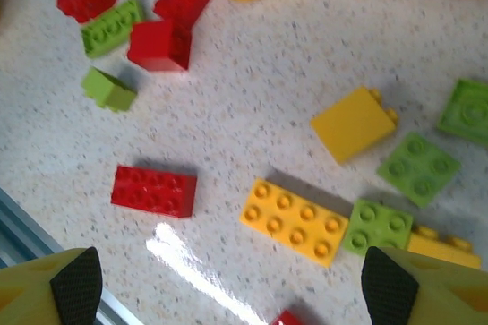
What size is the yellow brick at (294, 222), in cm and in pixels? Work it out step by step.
Real span ≈ 6.1 cm
Opposite edges: (247, 201), (338, 243)
Apparent span = √((338 - 247)² + (243 - 201)²) = 100 px
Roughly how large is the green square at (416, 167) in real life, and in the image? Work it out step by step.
Real span ≈ 3.1 cm
Opposite edges: (395, 150), (442, 187)
Apparent span = √((442 - 395)² + (187 - 150)²) = 60 px
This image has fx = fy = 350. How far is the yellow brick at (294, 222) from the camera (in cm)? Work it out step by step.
Distance from the camera = focal length · real span / apparent span = 350 · 6.1 / 100 = 21.4 cm
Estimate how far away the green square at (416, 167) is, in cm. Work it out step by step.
Distance from the camera = focal length · real span / apparent span = 350 · 3.1 / 60 = 18.1 cm
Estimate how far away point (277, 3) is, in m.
0.269
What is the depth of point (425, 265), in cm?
7.7
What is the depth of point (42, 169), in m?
0.335
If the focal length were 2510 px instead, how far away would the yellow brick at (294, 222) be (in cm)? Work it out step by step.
Distance from the camera = focal length · real span / apparent span = 2510 · 6.1 / 100 = 153.1 cm
